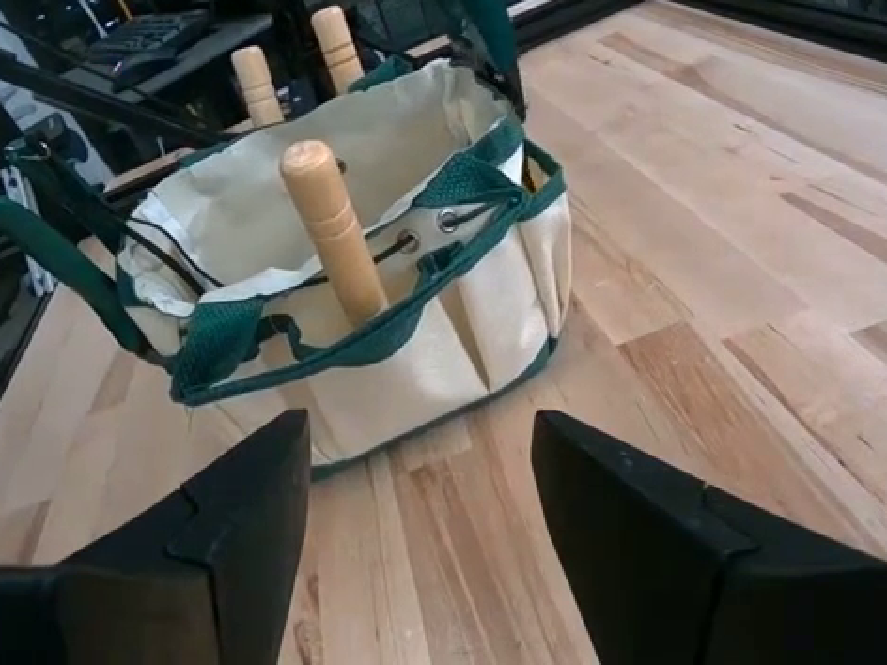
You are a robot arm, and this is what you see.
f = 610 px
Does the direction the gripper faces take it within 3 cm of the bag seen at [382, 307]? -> yes
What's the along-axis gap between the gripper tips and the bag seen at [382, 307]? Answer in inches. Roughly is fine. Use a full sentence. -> The approach depth from the fingertips to the bag seen at [382, 307] is about 5 in.
